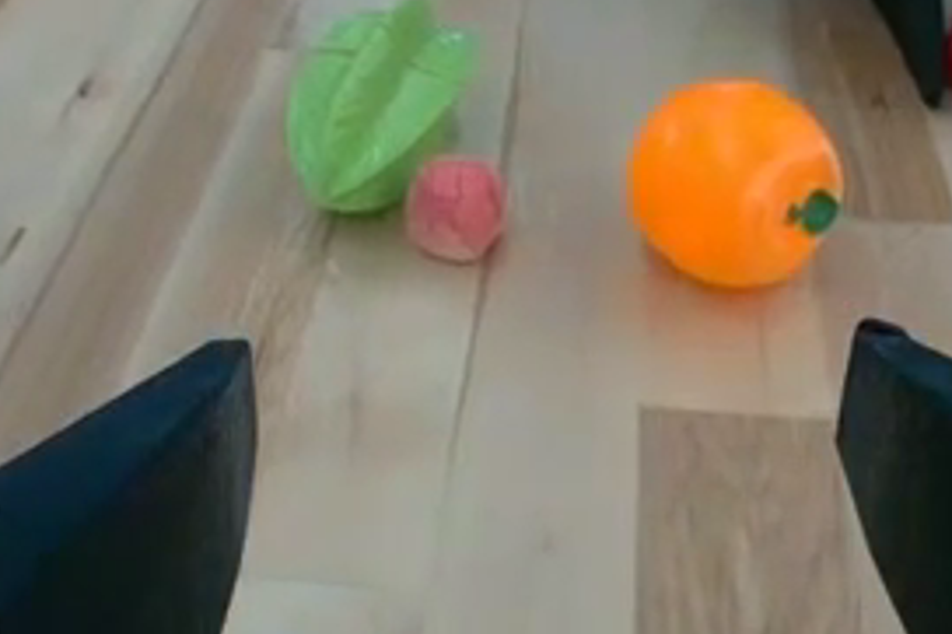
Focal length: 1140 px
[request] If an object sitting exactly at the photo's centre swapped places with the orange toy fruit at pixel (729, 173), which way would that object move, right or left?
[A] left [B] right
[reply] B
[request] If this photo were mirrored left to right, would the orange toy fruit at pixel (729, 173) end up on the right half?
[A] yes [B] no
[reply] B
